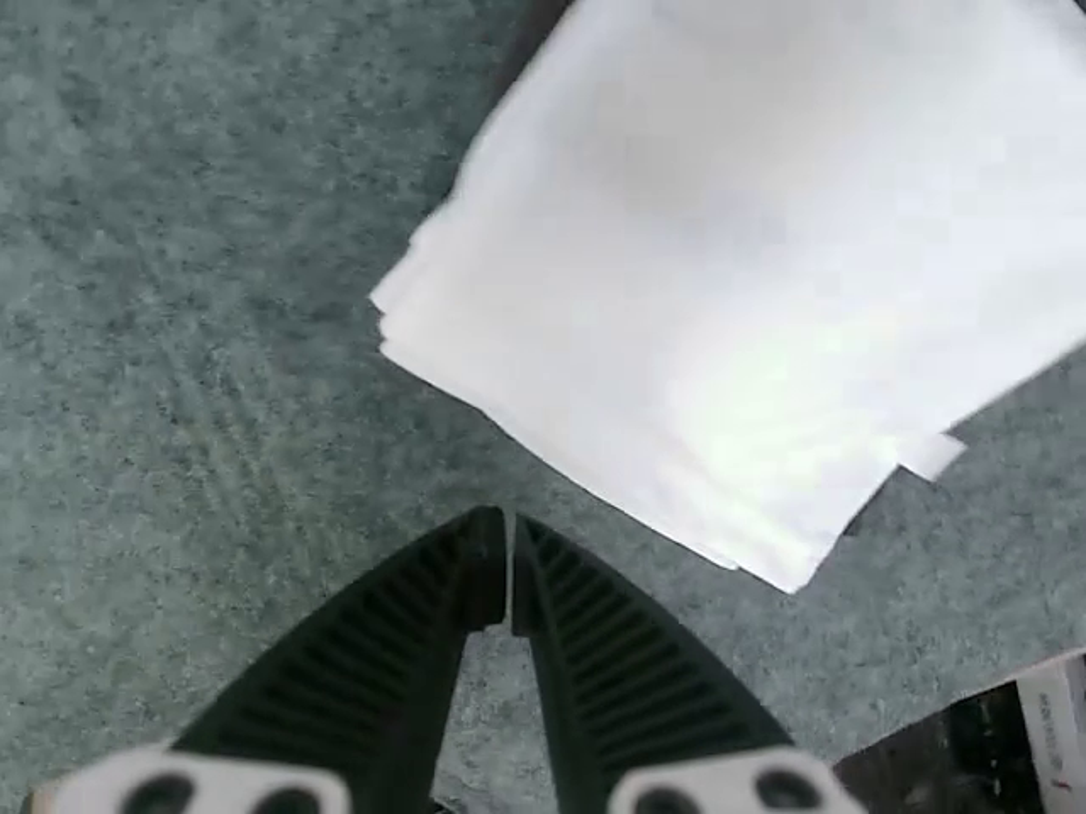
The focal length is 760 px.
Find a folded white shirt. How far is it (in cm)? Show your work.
Pixel: (766, 255)
Endpoints: (539, 53), (1025, 378)
Apparent span = √((1025 − 539)² + (378 − 53)²) = 585 px
Physical span ≈ 14.4 cm
Depth = focal length × physical span / apparent span = 760 × 14.4 / 585 = 18.7 cm
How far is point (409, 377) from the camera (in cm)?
24.3
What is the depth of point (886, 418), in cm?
20.3
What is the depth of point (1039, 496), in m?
0.276
